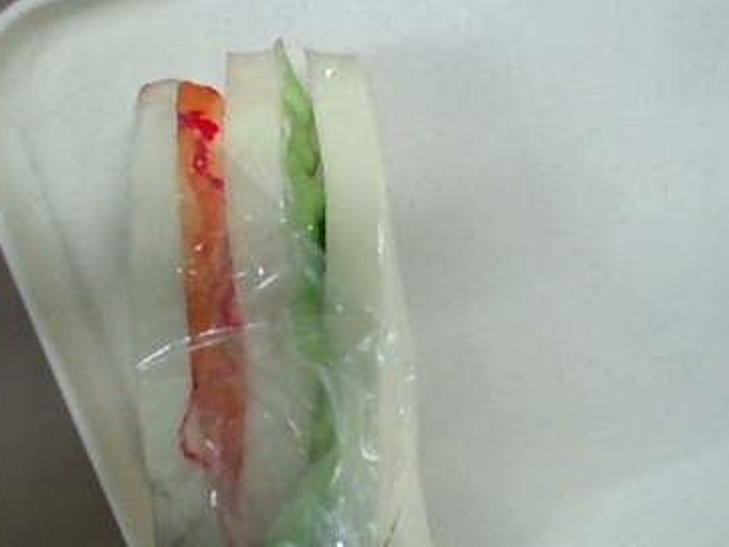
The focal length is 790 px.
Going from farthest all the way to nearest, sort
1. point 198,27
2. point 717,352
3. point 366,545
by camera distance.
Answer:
1. point 717,352
2. point 198,27
3. point 366,545

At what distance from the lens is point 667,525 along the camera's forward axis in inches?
9.02

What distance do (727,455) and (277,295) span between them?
165 millimetres

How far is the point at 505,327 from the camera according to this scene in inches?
8.47

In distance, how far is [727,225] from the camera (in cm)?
21.4

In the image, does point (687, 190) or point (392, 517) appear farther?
point (687, 190)

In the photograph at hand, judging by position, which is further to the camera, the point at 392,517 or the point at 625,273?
the point at 625,273

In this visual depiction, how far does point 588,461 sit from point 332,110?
0.135m

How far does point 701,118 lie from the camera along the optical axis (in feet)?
0.682

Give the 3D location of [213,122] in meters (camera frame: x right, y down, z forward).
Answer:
(-0.027, -0.027, 0.143)

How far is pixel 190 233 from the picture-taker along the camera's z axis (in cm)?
13.4

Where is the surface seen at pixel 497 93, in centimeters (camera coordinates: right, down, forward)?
(3.5, -4.7, 20.5)

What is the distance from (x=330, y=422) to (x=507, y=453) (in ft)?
0.373

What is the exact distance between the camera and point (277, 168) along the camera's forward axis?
137 mm

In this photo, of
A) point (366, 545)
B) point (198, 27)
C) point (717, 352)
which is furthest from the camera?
point (717, 352)

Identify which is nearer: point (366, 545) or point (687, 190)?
point (366, 545)

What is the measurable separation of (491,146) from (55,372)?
0.131 meters

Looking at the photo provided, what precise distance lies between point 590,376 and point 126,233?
133mm

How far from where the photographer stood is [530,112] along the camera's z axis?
0.675 feet

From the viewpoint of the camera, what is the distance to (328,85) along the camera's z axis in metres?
0.150

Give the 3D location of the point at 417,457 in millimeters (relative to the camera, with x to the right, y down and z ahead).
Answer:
(15, 51, 216)

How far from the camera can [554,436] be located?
0.222m

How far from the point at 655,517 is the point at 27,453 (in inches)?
7.20
